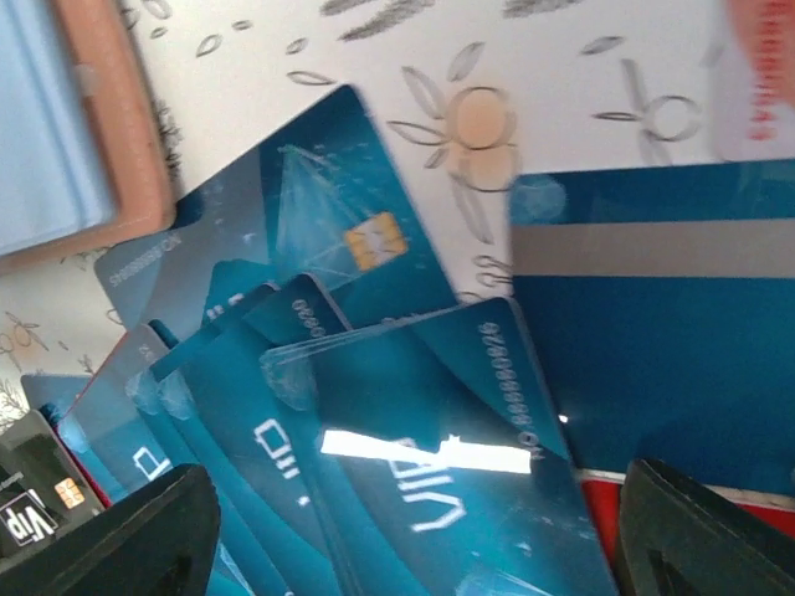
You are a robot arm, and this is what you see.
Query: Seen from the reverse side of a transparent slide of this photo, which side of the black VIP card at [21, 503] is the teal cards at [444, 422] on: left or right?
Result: left
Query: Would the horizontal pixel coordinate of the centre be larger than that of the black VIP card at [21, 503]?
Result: yes
